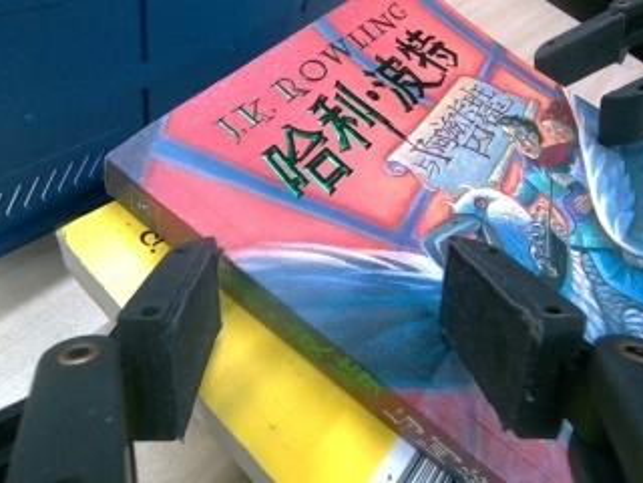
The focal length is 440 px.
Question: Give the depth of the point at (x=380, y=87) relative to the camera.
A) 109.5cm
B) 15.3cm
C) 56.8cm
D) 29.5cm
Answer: B) 15.3cm

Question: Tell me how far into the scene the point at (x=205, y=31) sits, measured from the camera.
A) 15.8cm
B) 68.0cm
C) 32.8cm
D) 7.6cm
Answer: A) 15.8cm

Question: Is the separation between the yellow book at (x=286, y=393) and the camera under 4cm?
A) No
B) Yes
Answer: A) No

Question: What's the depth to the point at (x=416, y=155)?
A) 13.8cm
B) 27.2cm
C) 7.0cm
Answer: A) 13.8cm

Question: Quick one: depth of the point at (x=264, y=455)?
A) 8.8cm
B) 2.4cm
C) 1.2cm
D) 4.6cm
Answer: A) 8.8cm

